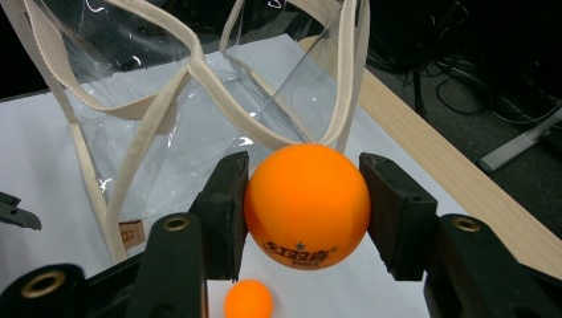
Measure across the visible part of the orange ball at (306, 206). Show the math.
Real size ~ 3.8 cm
Opposite edges: (245, 206), (370, 206)
Apparent size = 370 - 245 = 125 px
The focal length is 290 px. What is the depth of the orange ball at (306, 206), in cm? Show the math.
Depth = focal length * real size / apparent size = 290 * 3.8 / 125 = 8.8 cm
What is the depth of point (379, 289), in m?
0.273
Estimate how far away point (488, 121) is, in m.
1.406
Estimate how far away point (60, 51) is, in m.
0.209
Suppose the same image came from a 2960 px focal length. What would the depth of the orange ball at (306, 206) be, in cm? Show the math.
Depth = focal length * real size / apparent size = 2960 * 3.8 / 125 = 90.0 cm
